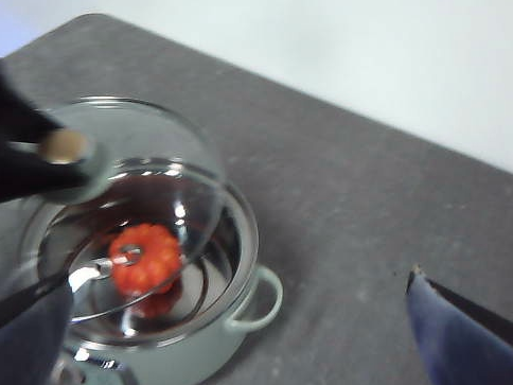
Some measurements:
Question: To line up with the pot seen at (196, 357), should the gripper head left or head right?
Answer: left

Question: Is the pot seen at (196, 357) down or up from the orange-red pumpkin seen at (146, 260), going by the image?
Answer: down

Question: Toward which side of the picture must the orange-red pumpkin seen at (146, 260) be pushed to come into line with the gripper?
Answer: right

Question: Does a forward translation of 70 cm leave the gripper's fingertips short of the point level with the orange-red pumpkin seen at (146, 260)?
Answer: nope

